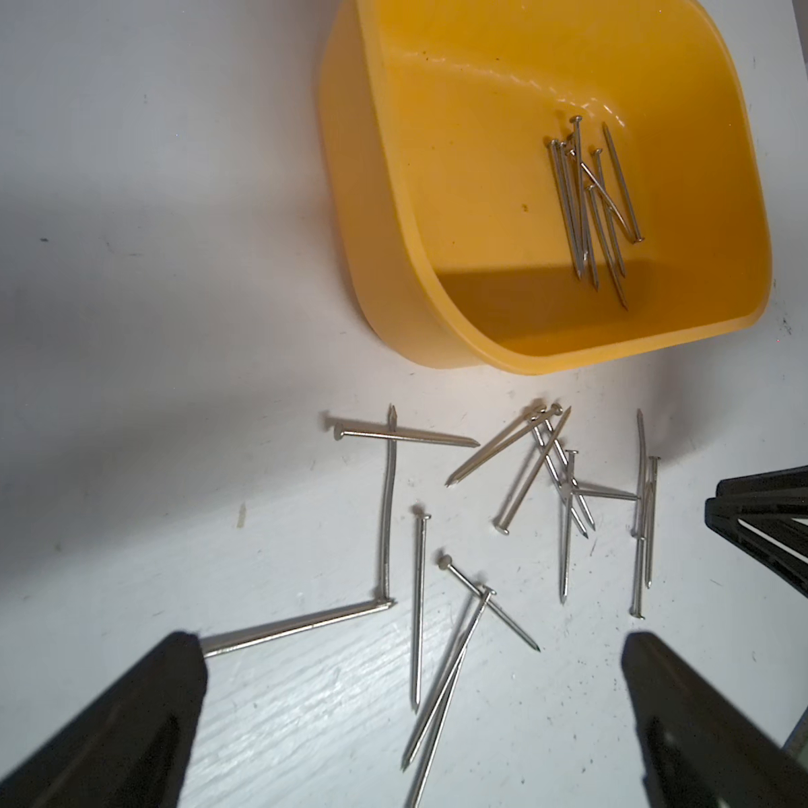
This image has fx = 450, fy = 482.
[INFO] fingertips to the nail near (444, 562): 0.104 metres.
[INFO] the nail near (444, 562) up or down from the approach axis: Down.
